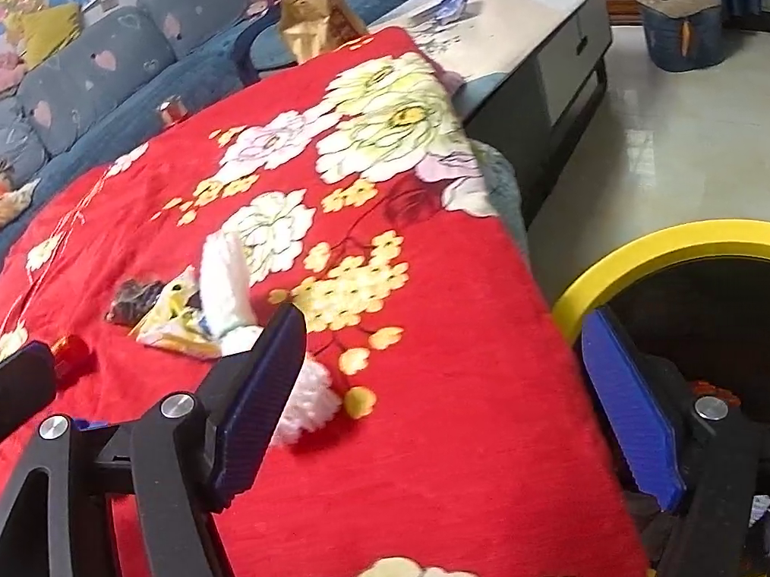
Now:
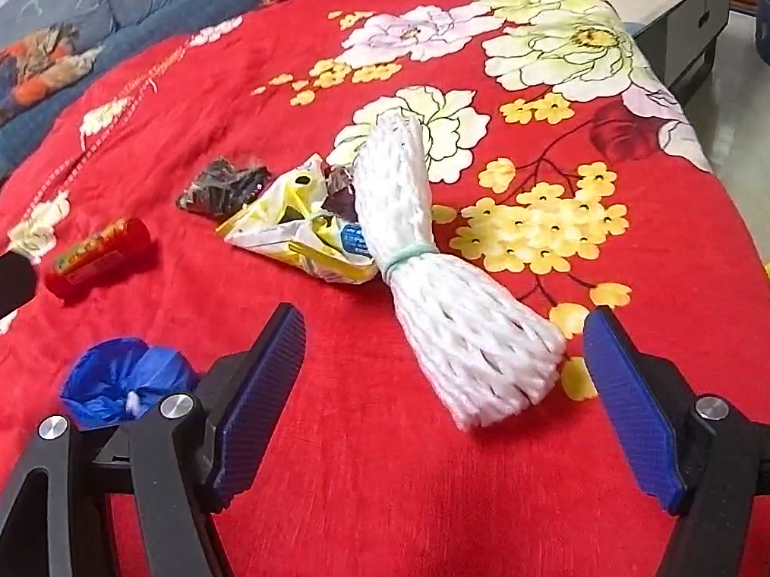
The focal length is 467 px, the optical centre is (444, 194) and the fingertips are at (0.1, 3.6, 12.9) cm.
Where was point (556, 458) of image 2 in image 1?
[343, 462]
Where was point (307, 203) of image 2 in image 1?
[180, 304]
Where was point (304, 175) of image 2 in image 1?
[178, 284]
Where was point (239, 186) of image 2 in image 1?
[143, 298]
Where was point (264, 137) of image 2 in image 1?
[160, 256]
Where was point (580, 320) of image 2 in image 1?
[362, 359]
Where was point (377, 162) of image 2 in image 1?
[209, 267]
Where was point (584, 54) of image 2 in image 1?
[394, 135]
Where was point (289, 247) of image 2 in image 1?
[169, 339]
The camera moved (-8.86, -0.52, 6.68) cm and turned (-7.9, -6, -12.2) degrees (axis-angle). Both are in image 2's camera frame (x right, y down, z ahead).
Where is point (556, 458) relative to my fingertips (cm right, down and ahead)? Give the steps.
Match in image 1: (343, 462)
Lens distortion: too large to triangulate
Depth by eye: about 14.1 cm
Right of the camera: about 3.9 cm
Down from the camera: about 9.3 cm
From the fingertips = (right, down, depth) - fingertips = (3.9, 9.3, 14.1) - (0.1, 3.6, 12.9) = (3.8, 5.7, 1.2) cm
If I closed now, would that point be between the fingertips? no
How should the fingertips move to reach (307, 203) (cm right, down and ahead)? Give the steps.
Match in image 1: (180, 304)
Lens distortion: too large to triangulate
Depth by eye: about 23.7 cm
Right of the camera: about -7.2 cm
Down from the camera: about 0.5 cm
From the fingertips = (right, down, depth) - fingertips = (-7.2, 0.5, 23.7) - (0.1, 3.6, 12.9) = (-7.3, -3.1, 10.8) cm
If I closed now, would that point be between the fingertips? no
